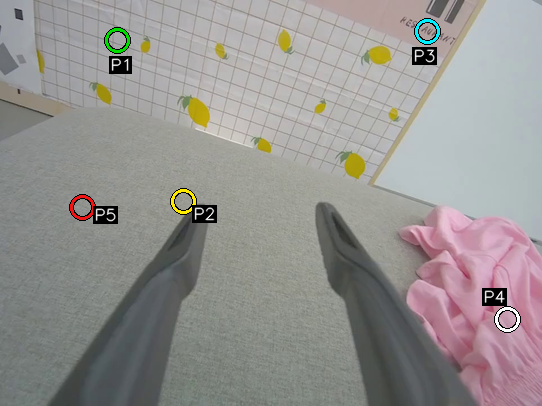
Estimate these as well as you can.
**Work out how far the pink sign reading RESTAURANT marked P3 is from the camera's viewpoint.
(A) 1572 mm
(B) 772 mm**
B

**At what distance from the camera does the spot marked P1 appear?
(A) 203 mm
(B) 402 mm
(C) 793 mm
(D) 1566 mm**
C

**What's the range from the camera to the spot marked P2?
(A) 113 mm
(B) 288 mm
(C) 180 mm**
B

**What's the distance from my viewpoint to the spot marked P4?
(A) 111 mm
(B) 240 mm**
B

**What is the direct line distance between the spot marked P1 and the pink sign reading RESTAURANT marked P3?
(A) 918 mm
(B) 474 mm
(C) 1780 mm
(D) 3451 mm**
A

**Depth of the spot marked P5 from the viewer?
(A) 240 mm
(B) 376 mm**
A

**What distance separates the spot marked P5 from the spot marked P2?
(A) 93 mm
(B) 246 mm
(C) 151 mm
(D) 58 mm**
A

